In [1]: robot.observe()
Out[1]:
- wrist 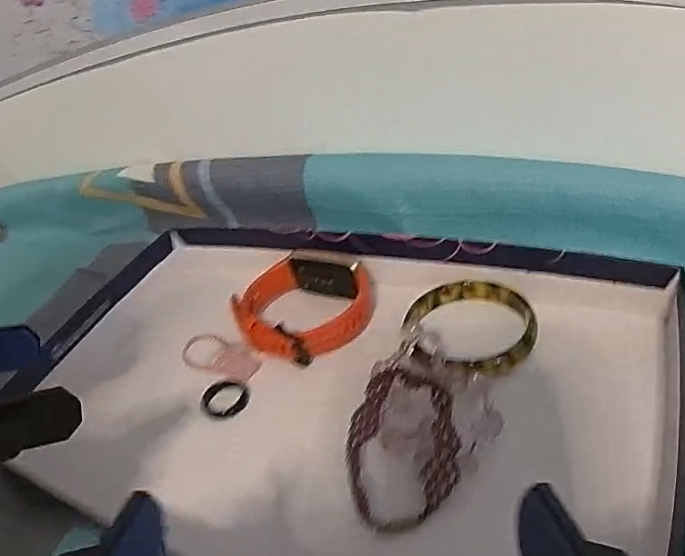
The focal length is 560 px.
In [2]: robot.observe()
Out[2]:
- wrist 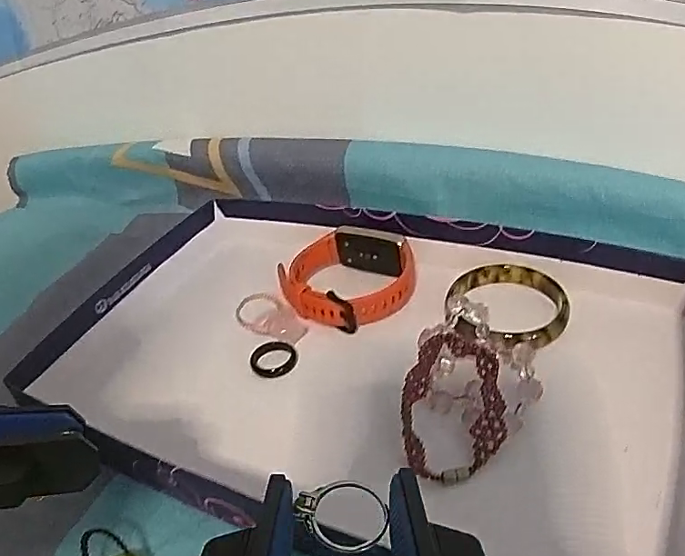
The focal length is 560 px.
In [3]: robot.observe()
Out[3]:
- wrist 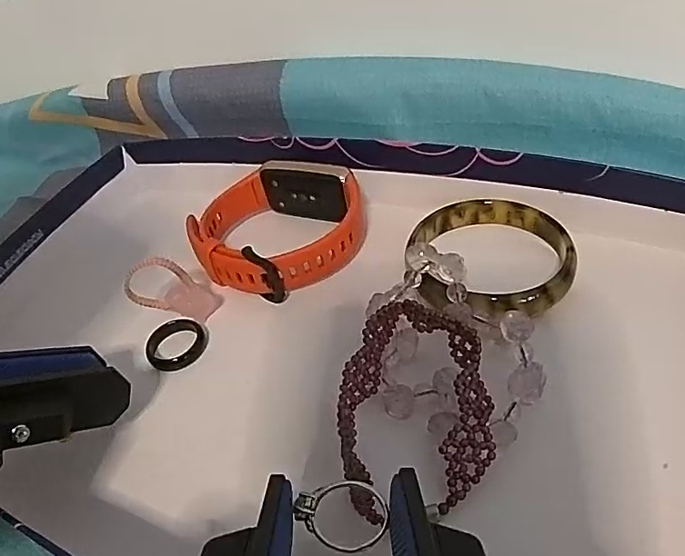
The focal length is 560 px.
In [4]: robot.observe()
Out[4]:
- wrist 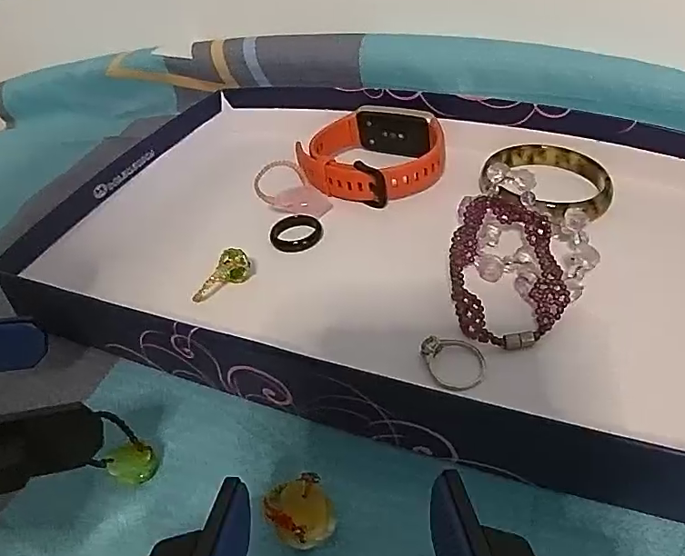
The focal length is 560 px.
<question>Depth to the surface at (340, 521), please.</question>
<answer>13.7 centimeters</answer>
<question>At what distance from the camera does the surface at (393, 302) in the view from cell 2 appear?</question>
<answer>27.2 centimeters</answer>
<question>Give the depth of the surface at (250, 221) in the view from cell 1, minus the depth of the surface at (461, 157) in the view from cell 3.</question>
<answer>19.4 centimeters</answer>
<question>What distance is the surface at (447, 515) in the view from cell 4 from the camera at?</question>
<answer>9.8 centimeters</answer>
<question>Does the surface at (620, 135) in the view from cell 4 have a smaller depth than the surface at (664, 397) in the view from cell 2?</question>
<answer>No</answer>
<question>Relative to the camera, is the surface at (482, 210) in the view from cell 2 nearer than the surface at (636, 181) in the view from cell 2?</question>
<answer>No</answer>
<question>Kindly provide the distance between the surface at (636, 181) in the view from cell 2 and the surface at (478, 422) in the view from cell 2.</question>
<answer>19.3 centimeters</answer>
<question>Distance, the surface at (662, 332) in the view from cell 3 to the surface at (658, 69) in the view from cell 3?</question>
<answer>14.0 centimeters</answer>
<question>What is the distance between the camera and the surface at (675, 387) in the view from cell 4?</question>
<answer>15.3 centimeters</answer>
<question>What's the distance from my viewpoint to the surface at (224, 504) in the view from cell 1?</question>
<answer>20.0 centimeters</answer>
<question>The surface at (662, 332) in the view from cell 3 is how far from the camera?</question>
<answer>16.2 centimeters</answer>
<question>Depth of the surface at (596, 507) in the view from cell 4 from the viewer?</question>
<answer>12.8 centimeters</answer>
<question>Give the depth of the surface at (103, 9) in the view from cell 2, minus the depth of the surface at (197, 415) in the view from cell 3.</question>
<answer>25.7 centimeters</answer>
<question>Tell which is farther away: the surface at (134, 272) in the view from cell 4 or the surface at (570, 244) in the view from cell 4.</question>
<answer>The surface at (134, 272) in the view from cell 4</answer>
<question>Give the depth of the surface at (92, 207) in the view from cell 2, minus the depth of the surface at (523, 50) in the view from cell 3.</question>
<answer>23.9 centimeters</answer>
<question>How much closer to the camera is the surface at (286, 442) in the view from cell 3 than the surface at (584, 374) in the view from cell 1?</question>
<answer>6.3 centimeters</answer>
